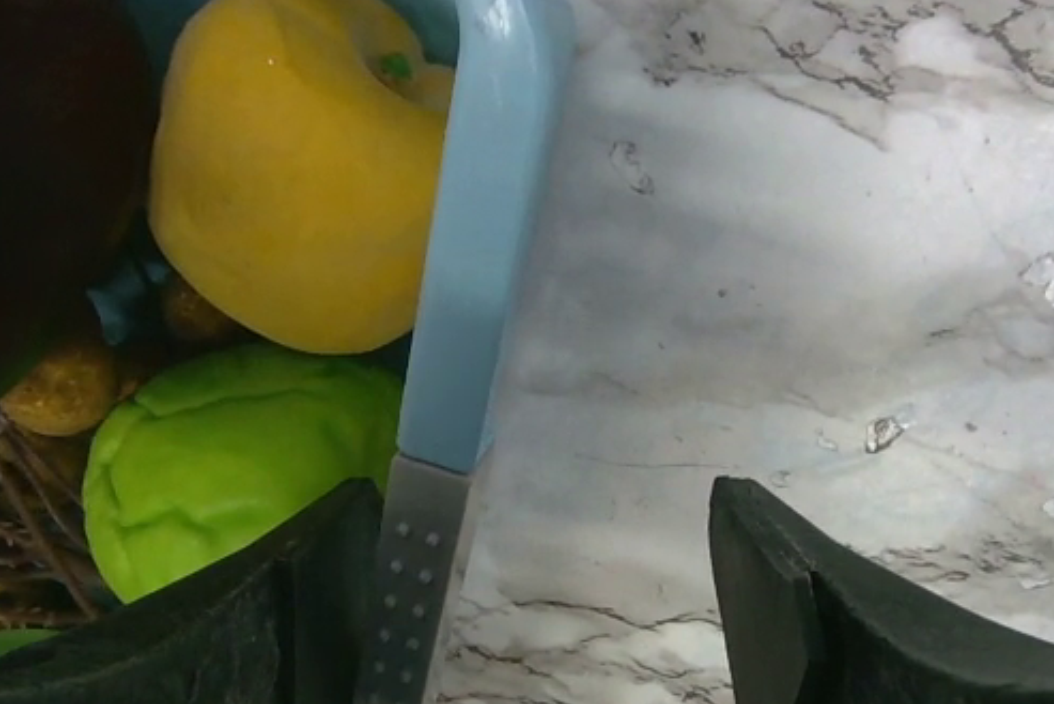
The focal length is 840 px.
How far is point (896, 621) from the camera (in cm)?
8.2
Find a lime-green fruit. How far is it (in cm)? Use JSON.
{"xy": [244, 433], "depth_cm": 15.0}
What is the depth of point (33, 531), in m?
0.171
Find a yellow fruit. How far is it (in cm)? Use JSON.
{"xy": [296, 159], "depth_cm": 12.5}
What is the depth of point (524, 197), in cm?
10.4
